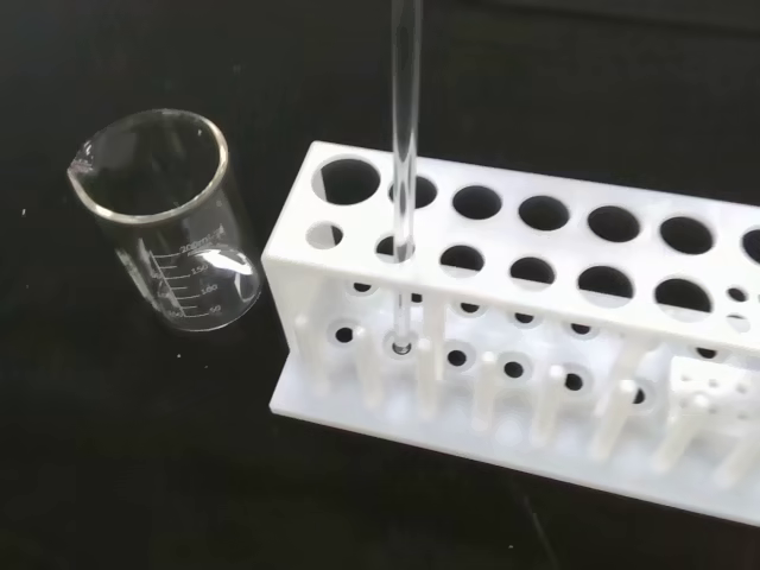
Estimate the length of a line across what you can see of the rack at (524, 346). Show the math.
True span ≈ 13.1 cm
Opposite edges: (498, 465), (548, 177)
Apparent span = √((548 − 498)² + (465 − 177)²) = 292 px
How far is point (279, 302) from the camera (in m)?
0.33
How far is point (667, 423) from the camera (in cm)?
33.4
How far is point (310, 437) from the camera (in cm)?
34.6
